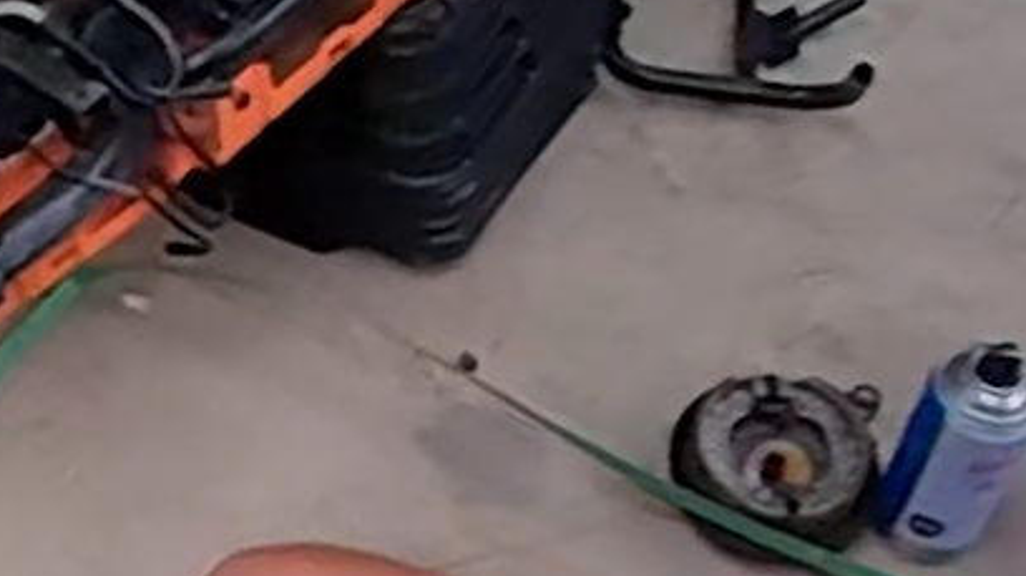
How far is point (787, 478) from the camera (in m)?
1.030
